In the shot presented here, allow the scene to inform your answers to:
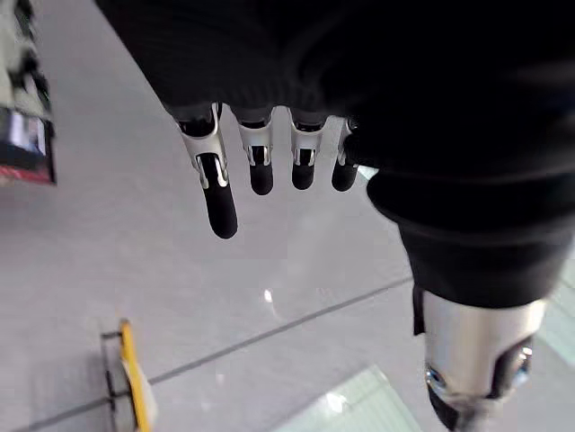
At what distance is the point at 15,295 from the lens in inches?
22.35

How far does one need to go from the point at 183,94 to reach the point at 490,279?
0.323ft

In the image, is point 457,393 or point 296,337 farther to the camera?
point 296,337

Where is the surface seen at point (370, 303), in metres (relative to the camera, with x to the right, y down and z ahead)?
(0.254, 0.256, 0.918)

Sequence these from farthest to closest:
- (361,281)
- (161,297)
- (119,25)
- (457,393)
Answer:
1. (361,281)
2. (161,297)
3. (457,393)
4. (119,25)

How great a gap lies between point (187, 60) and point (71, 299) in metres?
0.743

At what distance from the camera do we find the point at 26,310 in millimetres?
559

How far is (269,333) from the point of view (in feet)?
2.397

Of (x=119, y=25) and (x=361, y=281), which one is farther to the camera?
(x=361, y=281)

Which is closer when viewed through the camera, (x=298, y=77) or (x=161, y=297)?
(x=298, y=77)

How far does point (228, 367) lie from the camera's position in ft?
2.099

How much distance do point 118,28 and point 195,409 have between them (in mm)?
673

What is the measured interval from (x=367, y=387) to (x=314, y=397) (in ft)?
0.531

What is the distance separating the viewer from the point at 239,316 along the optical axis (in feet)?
2.395

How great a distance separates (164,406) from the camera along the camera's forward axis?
0.548 metres

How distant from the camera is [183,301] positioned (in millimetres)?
707

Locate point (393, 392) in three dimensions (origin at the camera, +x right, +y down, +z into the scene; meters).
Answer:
(0.269, 0.452, 0.753)

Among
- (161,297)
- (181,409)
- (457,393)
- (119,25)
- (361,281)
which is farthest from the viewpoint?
(361,281)

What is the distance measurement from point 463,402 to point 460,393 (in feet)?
0.038

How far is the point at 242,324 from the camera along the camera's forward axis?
71.9 centimetres

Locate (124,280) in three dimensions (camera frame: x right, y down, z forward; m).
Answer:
(-0.425, 0.131, 0.683)

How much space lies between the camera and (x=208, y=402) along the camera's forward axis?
1.910ft

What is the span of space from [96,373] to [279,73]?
68.5 cm
